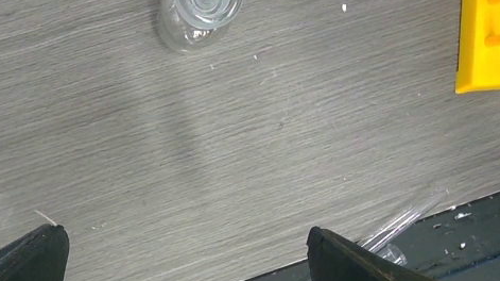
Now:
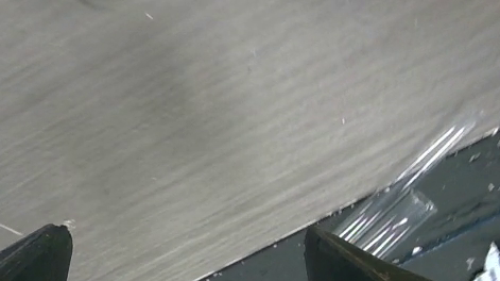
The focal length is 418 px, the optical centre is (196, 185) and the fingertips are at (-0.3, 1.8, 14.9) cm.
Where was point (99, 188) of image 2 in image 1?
[138, 199]
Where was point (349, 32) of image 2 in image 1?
[359, 111]
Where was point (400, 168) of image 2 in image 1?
[381, 224]
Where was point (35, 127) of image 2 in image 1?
[98, 136]
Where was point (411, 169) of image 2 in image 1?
[389, 227]
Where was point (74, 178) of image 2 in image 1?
[120, 186]
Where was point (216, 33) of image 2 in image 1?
[260, 91]
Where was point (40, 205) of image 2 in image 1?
[84, 205]
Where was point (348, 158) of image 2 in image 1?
[343, 209]
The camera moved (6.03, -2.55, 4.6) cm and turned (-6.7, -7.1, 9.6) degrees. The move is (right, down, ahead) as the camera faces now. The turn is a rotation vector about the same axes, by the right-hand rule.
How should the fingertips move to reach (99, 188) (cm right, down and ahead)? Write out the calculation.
Same point in image 1: (138, 199)
Lens distortion: small
Without the rotation = (138, 199) rotated by (6.7, 7.1, -9.6) degrees = (189, 155)
Shift in x = 189 − 99 = 90 px
Pixels from centre = 189 − 196 = -7 px
Depth = (focal length × move right − pixels from centre × move ahead) ÷ shift = (418 × 6.03 − (-7) × 4.6) ÷ 90 = (2520.54 − (-32.2)) ÷ 90 = 2552.74 ÷ 90 = 28.4 cm
Right of the camera = (x − centre x) × depth ÷ focal length = (99 − 196) × 28.4 ÷ 418 = -6.6 cm
Down from the camera = (y − centre y) × depth ÷ focal length = (188 − 185) × 28.4 ÷ 418 = 0.2 cm
Offset = (right, down, depth) − fingertips = (-6.6, 0.2, 28.4) − (-0.3, 1.8, 14.9) = (-6.3, -1.6, 13.5) cm
Between the fingers? no
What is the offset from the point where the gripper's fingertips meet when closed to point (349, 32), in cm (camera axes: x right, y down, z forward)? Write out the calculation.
Same point in image 1: (359, 111)
Lens distortion: small
Without the rotation = (359, 111) rotated by (6.7, 7.1, -9.6) degrees = (408, 20)
Shift in x = 408 − 349 = 59 px
Pixels from centre = 408 − 196 = 212 px
Depth = (focal length × move right − pixels from centre × move ahead) ÷ shift = (418 × 6.03 − 212 × 4.6) ÷ 59 = (2520.54 − 975.2) ÷ 59 = 1545.34 ÷ 59 = 26.2 cm
Right of the camera ≈ 9.7 cm
Down from the camera ≈ -9.6 cm
Offset = (right, down, depth) − fingertips = (9.7, -9.6, 26.2) − (-0.3, 1.8, 14.9) = (10.0, -11.4, 11.3) cm
Between the fingers? no
